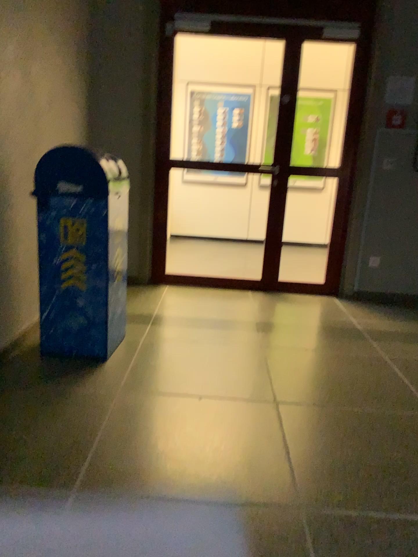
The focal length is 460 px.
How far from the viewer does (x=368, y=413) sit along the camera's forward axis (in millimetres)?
2102

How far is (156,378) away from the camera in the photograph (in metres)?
2.33

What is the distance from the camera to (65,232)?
2303 mm

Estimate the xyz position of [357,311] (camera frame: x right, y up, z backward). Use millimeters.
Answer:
(1210, -315, -3750)

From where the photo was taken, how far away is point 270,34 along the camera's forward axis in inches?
143

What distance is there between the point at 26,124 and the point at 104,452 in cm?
180

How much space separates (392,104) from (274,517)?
3.33 m

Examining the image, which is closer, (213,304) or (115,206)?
(115,206)

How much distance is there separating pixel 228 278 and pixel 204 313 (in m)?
0.83

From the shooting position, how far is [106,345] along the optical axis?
2.54 metres

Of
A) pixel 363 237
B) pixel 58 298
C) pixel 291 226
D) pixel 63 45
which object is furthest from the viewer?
pixel 291 226

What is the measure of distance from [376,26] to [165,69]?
1721 millimetres

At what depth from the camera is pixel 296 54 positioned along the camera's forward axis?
3.72m

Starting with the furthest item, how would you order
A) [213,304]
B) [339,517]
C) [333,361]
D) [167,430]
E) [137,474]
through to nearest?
[213,304] > [333,361] > [167,430] > [137,474] > [339,517]

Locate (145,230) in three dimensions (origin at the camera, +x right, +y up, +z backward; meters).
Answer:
(-0.55, 0.37, -4.07)

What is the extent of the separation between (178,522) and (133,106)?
10.6 ft

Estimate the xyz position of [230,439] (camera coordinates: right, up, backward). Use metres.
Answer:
(0.09, -0.66, -1.82)

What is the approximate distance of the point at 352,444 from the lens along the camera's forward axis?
1853 millimetres

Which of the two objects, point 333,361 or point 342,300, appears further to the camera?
point 342,300

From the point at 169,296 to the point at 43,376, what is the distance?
1664mm

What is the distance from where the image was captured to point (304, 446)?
181 centimetres

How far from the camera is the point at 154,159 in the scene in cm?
388

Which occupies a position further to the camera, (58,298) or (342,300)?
(342,300)
